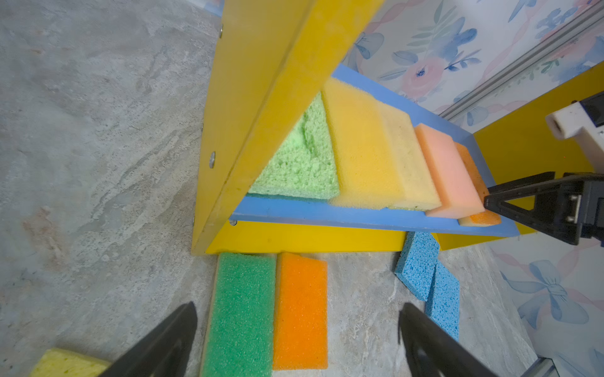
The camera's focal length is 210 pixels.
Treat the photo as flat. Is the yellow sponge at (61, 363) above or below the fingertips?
below

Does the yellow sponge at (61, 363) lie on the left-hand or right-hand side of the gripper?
left

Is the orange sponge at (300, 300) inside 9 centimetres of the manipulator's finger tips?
no

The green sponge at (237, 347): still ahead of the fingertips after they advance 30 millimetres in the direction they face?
yes

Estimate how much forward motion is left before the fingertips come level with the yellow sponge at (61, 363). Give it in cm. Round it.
about 3 centimetres

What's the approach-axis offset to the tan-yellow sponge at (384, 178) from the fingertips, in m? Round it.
about 0.10 metres

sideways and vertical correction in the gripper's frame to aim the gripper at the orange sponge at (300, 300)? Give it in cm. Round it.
1 centimetre to the right, 14 centimetres down

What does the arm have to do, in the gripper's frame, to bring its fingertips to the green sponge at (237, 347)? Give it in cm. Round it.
6 centimetres to the left; 14 centimetres down; 6 centimetres forward

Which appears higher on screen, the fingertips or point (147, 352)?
the fingertips

